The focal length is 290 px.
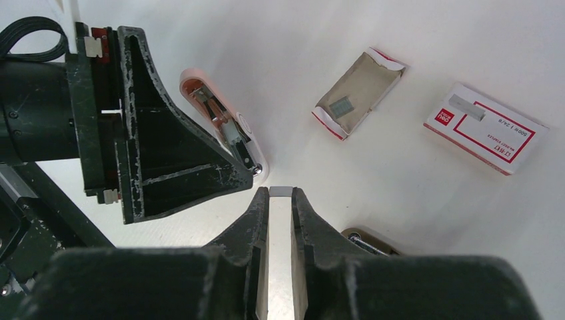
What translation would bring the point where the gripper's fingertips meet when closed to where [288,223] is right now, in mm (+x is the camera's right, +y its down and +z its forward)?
(5, 37, 95)

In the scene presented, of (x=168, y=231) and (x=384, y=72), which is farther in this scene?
(x=168, y=231)

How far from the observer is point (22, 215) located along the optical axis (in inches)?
13.04

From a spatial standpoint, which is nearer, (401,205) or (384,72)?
(401,205)

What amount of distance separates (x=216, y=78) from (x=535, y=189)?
0.939ft

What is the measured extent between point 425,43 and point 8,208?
47.9 cm

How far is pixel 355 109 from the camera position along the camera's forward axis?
0.242 metres

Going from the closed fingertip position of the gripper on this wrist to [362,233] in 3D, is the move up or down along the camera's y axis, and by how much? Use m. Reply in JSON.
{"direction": "down", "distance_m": 0.039}

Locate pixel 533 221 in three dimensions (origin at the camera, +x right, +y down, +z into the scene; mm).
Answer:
(170, 42, 194)

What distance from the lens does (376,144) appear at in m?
0.236

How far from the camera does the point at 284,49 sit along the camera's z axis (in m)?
0.281

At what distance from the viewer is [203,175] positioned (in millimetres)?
180

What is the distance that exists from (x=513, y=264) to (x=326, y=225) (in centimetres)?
17.9

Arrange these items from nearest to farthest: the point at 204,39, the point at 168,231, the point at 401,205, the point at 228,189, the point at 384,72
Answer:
the point at 228,189, the point at 401,205, the point at 384,72, the point at 168,231, the point at 204,39

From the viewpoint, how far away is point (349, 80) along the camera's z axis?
0.247 m

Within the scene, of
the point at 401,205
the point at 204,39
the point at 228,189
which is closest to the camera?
the point at 228,189

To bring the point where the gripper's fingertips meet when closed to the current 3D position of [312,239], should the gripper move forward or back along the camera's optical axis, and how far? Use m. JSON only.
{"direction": "back", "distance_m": 0.067}

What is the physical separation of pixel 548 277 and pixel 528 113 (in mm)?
114

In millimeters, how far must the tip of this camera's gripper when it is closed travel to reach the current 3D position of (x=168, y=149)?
69

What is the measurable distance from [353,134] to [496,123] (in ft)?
0.331

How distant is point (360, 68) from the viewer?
0.810ft

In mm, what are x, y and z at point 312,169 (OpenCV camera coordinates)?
(24, 7, 248)

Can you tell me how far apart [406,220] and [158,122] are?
18.5 centimetres

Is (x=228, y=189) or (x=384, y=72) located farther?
(x=384, y=72)

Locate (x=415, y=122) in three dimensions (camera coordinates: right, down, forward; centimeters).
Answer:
(10.5, -3.1, 23.1)

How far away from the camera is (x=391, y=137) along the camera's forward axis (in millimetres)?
234

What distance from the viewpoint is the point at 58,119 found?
145mm
